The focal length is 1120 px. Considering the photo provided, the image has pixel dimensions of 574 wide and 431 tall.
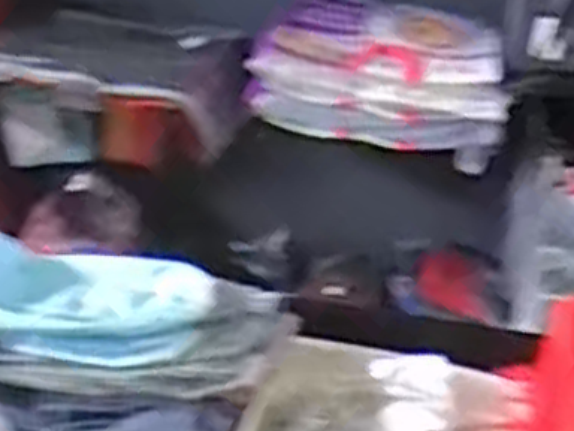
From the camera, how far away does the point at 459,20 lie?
2059 mm

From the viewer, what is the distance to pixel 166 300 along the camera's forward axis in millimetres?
1081

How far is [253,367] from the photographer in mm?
1054

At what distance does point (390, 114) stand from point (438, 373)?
0.803 metres

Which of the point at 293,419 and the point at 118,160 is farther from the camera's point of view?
the point at 118,160

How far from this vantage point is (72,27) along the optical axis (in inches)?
81.30

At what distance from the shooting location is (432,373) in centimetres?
104.5

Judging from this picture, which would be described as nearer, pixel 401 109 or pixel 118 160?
pixel 401 109

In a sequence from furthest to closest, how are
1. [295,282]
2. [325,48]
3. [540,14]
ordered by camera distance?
[295,282] > [325,48] > [540,14]

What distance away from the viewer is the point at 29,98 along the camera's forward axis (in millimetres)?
2100

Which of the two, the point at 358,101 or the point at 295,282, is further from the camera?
the point at 295,282

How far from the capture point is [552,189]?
178.0 cm

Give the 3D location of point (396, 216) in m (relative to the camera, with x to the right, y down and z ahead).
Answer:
(0.226, 0.002, 2.310)

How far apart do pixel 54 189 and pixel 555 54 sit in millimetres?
1075

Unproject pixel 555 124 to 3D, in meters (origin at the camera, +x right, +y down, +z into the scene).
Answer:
(0.472, -0.159, 1.972)

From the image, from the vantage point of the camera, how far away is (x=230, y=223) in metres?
2.415

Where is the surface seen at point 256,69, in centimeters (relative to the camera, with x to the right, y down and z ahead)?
(-4.6, -22.2, 173.6)

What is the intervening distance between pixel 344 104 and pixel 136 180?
0.686 metres

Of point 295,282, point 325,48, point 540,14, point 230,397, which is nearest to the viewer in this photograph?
point 230,397

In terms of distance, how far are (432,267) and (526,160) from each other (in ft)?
0.980

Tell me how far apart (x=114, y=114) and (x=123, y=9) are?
0.209 m

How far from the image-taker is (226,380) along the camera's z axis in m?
1.046

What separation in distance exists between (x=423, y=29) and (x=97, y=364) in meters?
1.219
